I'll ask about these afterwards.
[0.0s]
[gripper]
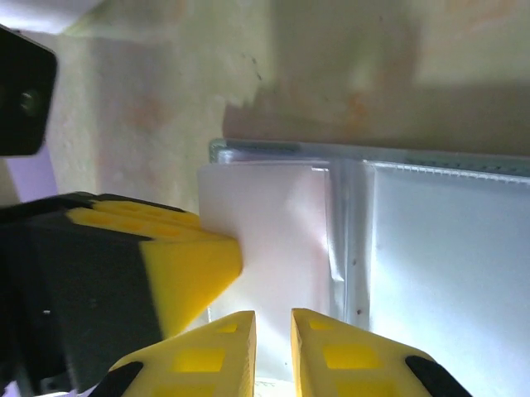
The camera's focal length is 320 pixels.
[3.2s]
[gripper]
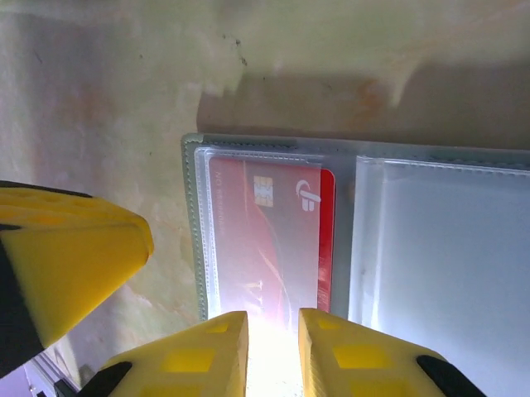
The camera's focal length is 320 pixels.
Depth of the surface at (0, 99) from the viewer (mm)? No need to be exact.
The depth is 295 millimetres.

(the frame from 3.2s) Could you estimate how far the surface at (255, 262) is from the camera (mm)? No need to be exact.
It's roughly 129 millimetres from the lens.

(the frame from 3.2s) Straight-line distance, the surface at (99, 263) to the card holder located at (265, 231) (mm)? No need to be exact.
roughly 57 millimetres

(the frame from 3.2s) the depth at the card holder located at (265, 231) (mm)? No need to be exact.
The camera is 122 millimetres from the card holder located at (265, 231).

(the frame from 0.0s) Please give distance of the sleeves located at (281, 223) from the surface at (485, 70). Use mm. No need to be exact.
Estimated: 76 millimetres.

